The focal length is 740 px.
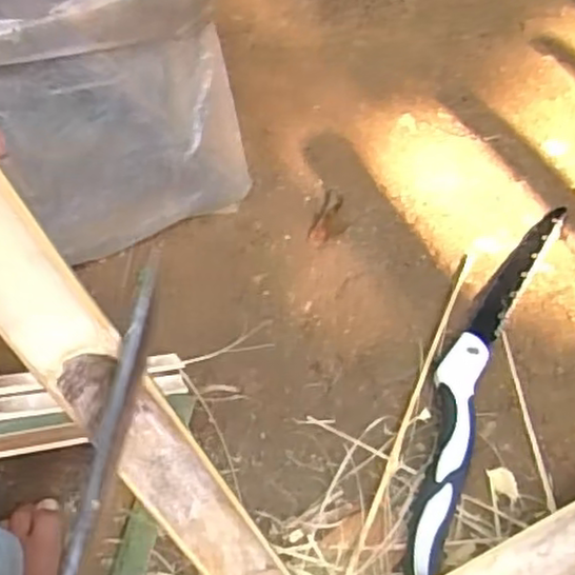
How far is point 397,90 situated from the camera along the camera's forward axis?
1.181 m

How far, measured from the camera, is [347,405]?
77.9 cm

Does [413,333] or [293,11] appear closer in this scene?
[413,333]

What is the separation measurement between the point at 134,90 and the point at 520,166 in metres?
0.561

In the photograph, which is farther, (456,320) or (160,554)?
(456,320)

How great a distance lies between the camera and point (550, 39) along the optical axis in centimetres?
128.2

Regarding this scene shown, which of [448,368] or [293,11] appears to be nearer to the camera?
[448,368]

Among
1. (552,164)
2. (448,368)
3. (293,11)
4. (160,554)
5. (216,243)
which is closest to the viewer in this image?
(160,554)

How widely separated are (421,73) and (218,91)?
47.4 cm

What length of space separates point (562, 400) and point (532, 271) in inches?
7.35

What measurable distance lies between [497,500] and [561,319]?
0.258 meters

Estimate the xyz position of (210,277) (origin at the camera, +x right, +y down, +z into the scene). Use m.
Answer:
(-0.093, -0.012, 0.897)

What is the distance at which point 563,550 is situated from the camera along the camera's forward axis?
642 mm

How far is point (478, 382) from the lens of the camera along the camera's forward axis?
789mm

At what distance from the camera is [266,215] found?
985 mm

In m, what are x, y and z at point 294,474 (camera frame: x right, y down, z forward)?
(0.007, 0.184, 0.729)

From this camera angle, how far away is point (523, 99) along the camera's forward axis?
1161 millimetres

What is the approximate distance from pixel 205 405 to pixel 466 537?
0.288 meters

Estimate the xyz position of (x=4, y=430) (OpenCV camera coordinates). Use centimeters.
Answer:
(-26.5, 13.4, 69.8)

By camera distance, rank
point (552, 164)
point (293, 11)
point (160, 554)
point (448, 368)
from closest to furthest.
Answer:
point (160, 554) < point (448, 368) < point (552, 164) < point (293, 11)

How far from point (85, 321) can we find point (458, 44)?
1035mm

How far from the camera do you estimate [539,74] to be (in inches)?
47.35

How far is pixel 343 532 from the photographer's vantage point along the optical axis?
2.228 ft
